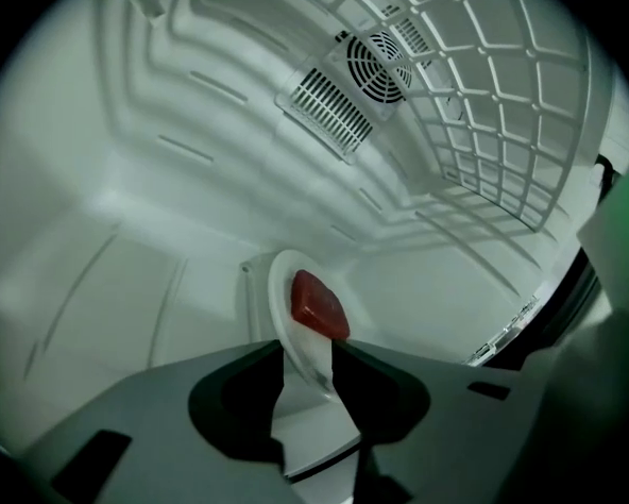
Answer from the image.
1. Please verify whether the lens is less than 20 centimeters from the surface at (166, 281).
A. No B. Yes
B. Yes
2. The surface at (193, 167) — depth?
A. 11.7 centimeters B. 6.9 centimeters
A. 11.7 centimeters
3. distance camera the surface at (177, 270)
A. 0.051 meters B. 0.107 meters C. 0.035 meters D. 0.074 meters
B. 0.107 meters
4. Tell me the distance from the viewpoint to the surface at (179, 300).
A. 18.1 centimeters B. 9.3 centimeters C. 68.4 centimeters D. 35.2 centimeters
B. 9.3 centimeters
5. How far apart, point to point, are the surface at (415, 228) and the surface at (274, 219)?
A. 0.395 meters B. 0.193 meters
B. 0.193 meters
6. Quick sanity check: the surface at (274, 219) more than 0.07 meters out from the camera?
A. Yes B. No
A. Yes
